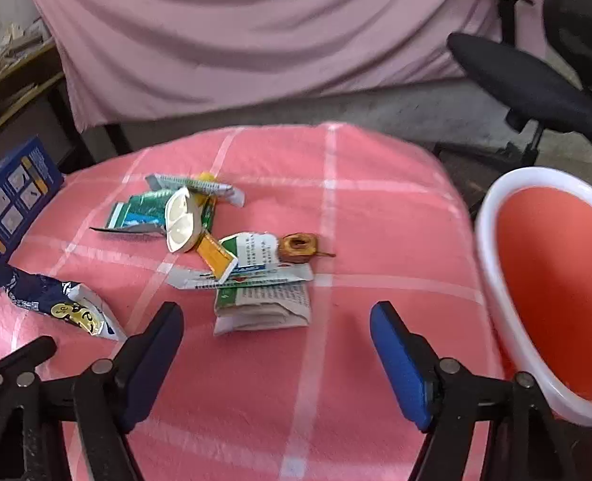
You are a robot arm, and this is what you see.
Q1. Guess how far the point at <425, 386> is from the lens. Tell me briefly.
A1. 6.7 centimeters, roughly.

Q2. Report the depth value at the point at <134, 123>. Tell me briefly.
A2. Maybe 110.6 centimeters.

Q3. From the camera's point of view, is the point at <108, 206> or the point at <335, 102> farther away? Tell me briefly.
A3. The point at <335, 102> is further away.

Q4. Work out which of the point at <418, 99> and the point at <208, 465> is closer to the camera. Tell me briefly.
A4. The point at <208, 465> sits closer.

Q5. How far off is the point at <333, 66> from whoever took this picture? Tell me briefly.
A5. I'd say 81.9 centimeters.

